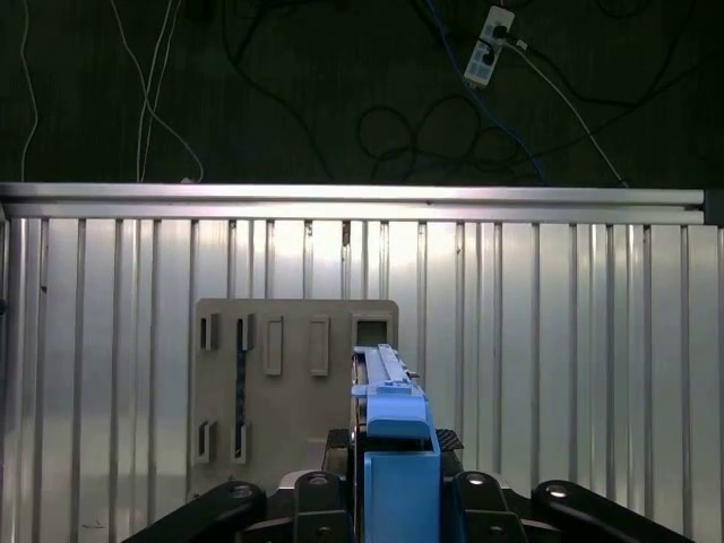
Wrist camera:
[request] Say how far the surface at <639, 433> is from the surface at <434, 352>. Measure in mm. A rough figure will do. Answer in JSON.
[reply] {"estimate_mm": 232}
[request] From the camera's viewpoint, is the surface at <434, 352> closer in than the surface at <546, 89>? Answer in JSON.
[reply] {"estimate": true}
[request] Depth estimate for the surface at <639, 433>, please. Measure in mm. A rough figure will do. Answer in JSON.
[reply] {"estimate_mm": 466}
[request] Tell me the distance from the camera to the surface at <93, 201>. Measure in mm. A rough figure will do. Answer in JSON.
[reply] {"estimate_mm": 478}
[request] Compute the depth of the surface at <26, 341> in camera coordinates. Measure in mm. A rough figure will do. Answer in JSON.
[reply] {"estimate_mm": 467}
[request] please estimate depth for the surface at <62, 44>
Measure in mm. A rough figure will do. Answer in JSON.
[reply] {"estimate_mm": 1332}
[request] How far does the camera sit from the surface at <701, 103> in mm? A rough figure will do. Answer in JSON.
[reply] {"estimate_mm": 1326}
